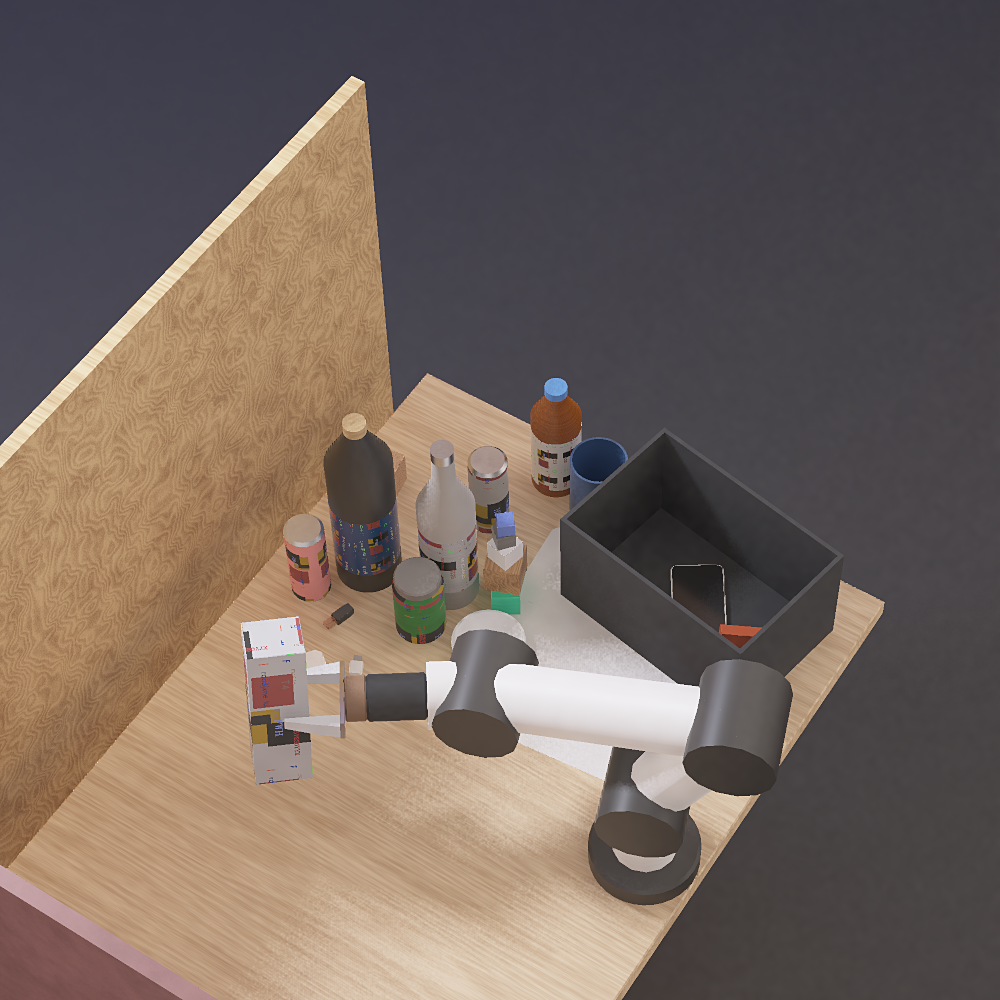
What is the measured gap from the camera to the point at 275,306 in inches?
131.64

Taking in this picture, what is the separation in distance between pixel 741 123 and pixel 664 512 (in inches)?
62.40

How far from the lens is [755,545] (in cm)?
339.9

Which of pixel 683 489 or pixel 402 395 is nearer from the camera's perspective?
pixel 683 489

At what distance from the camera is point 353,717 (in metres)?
3.094

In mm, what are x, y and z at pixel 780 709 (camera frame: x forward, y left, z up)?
(2902, -313, -233)

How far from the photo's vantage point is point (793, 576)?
3377mm

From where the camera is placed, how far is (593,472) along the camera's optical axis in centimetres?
351.7

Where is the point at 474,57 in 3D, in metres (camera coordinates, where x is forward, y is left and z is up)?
(5.023, 0.049, 0.854)

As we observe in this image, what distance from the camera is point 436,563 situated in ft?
10.993

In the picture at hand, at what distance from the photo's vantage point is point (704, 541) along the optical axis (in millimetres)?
3486

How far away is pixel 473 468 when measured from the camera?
3.403 meters

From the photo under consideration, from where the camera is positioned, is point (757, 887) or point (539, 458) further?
point (757, 887)

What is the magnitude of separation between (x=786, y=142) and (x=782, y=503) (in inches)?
32.94

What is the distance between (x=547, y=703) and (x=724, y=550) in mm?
536

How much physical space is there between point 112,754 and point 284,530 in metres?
0.359

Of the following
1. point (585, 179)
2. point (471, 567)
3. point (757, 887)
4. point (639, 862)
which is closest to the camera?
point (639, 862)
